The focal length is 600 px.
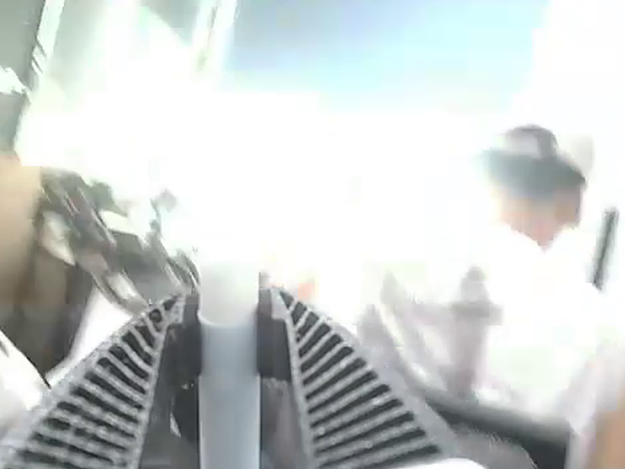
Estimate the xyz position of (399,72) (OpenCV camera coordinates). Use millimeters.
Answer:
(282, -526, 1949)

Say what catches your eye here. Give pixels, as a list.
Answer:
- white pen [230, 433]

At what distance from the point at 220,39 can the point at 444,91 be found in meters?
0.851

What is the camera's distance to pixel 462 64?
6.181 ft

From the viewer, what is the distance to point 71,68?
1835 mm

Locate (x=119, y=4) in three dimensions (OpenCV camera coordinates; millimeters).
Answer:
(-638, -760, 1942)

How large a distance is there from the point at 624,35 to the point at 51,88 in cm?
167.7

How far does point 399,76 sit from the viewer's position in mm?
1947

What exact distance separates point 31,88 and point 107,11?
36.9 centimetres

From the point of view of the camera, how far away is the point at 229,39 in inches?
85.84

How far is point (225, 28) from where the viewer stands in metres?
2.190

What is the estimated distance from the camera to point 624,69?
5.575 ft

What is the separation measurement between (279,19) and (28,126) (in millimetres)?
935

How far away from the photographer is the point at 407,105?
6.286ft

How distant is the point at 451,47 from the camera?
6.252ft
